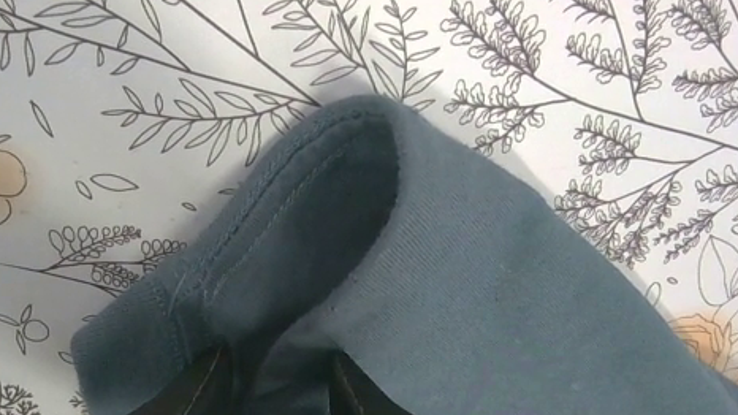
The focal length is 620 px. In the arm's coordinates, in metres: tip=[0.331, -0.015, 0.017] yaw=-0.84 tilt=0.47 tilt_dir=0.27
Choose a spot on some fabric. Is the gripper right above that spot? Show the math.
Fabric: pixel (376, 239)
Going straight down, the gripper lands at: (274, 364)
Offset right in the picture ≈ 0.023 m
Offset up in the picture ≈ 0.030 m
Picture right, in the arm's axes = (cos(yaw), sin(yaw)) = (cos(-0.84), sin(-0.84)) = (0.667, -0.745)
Picture up, in the arm's axes = (-sin(yaw), cos(yaw)) = (0.745, 0.667)
Move = offset right × picture right + offset up × picture up = 0.023 × (0.667, -0.745) + 0.030 × (0.745, 0.667) = (0.038, 0.003) m
New position = tip + move = (0.331, -0.015) + (0.038, 0.003) = (0.369, -0.012) m
Distance to move = √(0.038² + 0.003²) = 0.038 m
Lined up (within 0.02 m)? 0.038 ≥ 0.02, so no
